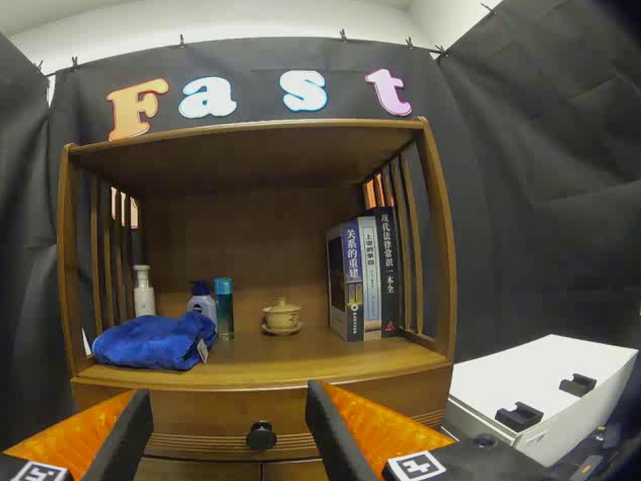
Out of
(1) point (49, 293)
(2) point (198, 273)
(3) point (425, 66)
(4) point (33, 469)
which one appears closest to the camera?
(4) point (33, 469)

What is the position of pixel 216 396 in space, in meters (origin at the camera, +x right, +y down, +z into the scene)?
(-0.128, 0.243, 0.388)

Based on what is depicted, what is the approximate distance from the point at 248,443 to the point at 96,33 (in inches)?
85.82

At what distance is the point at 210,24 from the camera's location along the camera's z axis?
1316mm

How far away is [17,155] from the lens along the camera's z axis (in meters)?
0.875

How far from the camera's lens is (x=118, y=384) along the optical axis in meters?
0.367

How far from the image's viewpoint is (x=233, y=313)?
2.351 feet

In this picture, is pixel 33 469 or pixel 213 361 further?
pixel 213 361

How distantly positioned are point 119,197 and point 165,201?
0.171 metres

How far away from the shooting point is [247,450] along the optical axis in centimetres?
38.0

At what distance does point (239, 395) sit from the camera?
39.5cm

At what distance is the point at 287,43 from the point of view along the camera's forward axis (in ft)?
4.385

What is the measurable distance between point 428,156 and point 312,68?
1.099 m

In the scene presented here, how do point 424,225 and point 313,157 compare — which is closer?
point 313,157

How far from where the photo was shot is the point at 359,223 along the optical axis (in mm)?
654

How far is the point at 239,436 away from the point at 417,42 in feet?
6.667

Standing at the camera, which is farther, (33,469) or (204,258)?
(204,258)

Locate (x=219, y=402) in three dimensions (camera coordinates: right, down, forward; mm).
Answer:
(-124, 254, 387)

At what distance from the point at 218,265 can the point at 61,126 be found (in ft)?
3.913

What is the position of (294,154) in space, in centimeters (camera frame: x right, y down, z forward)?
(-4.2, -18.4, 60.7)

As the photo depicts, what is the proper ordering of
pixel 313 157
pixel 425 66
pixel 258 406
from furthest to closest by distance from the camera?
pixel 425 66, pixel 313 157, pixel 258 406

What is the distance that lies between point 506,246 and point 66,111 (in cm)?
212.8

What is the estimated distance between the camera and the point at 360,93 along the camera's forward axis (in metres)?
1.331
